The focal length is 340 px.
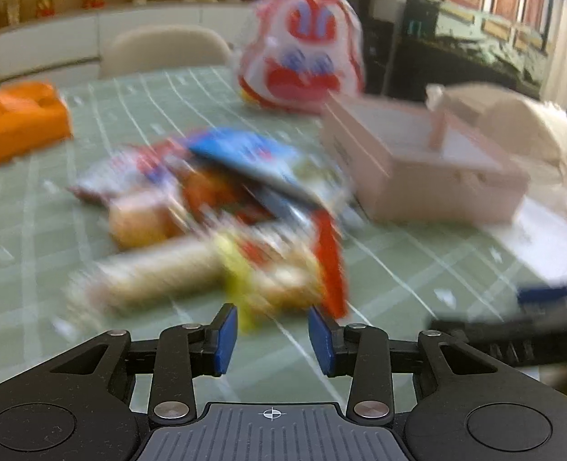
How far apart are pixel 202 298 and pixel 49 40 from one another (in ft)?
4.244

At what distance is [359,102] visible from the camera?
42.3 centimetres

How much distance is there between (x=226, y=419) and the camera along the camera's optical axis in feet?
0.189

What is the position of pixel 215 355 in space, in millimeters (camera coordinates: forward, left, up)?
(93, 20, -37)

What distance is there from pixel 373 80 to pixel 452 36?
68.7 centimetres

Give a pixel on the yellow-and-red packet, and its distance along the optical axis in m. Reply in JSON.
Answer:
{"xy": [283, 270], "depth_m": 0.205}

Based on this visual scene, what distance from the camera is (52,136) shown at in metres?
0.359

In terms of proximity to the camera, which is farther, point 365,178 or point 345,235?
point 365,178

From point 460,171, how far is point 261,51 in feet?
1.095

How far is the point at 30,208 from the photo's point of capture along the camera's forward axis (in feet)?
0.839

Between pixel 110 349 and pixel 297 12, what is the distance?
502 mm

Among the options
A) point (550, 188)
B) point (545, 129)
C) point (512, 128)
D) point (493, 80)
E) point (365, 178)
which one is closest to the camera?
point (365, 178)

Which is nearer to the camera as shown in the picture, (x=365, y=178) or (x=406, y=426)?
(x=406, y=426)

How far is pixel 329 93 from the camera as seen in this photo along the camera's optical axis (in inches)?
16.06

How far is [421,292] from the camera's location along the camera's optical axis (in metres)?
0.234

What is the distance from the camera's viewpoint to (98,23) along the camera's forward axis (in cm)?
95.3

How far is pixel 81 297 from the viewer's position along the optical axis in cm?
19.0

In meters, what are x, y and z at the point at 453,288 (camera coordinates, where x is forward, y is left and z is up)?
(0.241, -0.135, -0.045)
